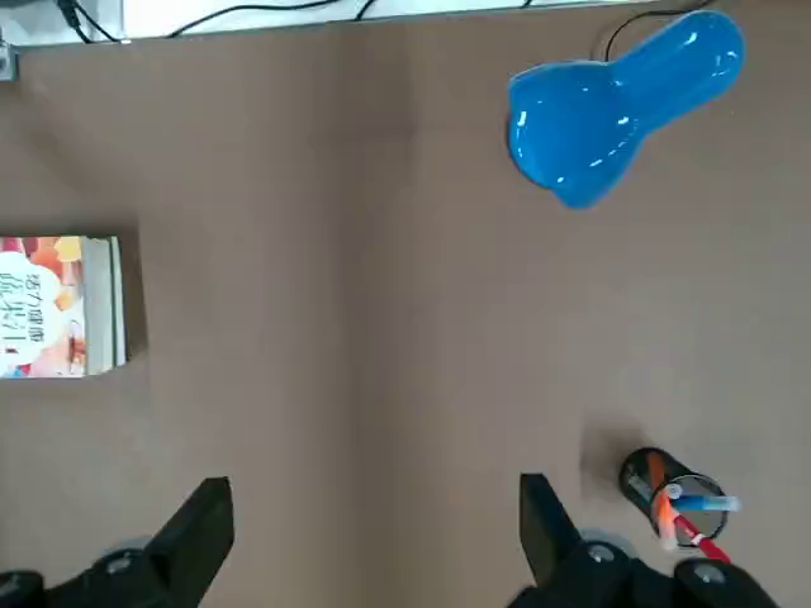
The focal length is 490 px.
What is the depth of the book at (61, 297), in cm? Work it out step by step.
Physical span ≈ 17.2 cm
Opposite edges: (60, 236), (63, 376)
Span in pixels = √((63 − 60)² + (376 − 236)²) = 140 px
Depth = focal length × physical span ÷ span in pixels = 490 × 17.2 ÷ 140 = 60.2 cm
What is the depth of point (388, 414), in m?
0.65
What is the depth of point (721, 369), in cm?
63.6
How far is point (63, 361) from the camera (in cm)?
59.8
